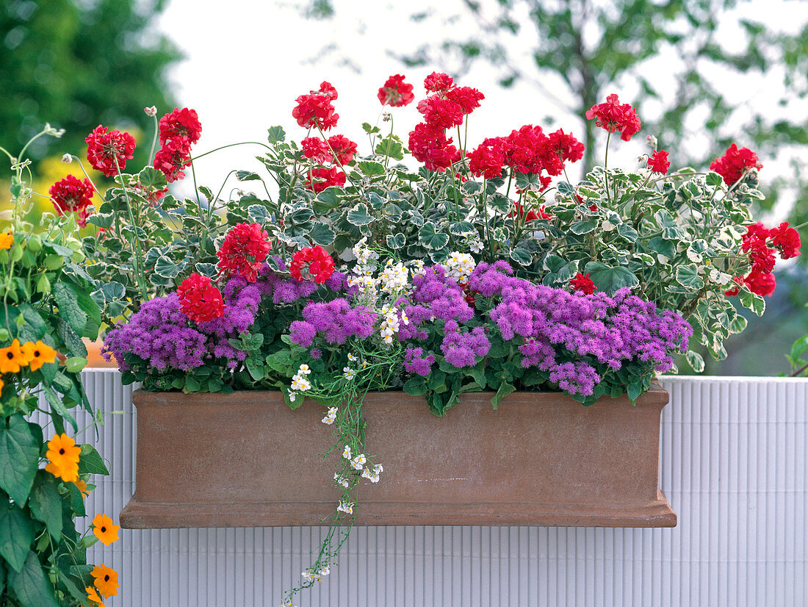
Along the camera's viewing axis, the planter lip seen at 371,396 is 120.2 cm out.
